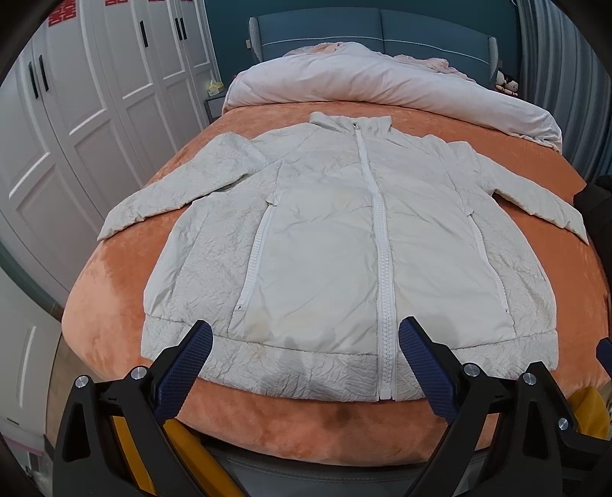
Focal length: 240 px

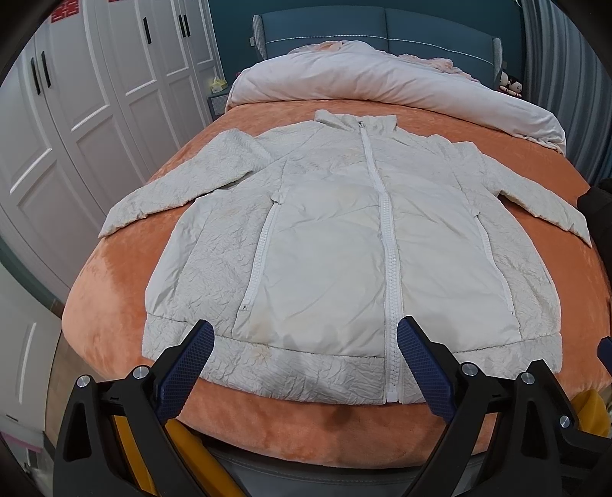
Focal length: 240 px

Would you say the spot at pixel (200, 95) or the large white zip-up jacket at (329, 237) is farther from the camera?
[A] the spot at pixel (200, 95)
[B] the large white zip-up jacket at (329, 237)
[A] the spot at pixel (200, 95)
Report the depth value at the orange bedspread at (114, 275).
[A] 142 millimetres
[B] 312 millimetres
[B] 312 millimetres
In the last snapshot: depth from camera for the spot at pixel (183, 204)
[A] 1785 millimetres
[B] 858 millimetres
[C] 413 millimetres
[C] 413 millimetres
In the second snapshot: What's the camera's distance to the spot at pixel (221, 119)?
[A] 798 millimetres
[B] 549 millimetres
[A] 798 millimetres
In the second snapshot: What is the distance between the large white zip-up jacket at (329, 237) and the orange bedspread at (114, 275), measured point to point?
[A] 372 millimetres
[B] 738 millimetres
[A] 372 millimetres
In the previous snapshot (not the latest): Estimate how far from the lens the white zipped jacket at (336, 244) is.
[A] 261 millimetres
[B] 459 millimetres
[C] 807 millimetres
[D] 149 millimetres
[A] 261 millimetres
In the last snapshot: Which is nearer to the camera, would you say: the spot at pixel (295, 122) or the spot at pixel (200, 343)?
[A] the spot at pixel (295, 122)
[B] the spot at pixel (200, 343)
[B] the spot at pixel (200, 343)
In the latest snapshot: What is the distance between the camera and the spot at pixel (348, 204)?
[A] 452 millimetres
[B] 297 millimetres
[B] 297 millimetres
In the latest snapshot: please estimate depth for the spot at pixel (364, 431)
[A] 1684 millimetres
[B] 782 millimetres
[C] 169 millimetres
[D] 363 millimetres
[C] 169 millimetres
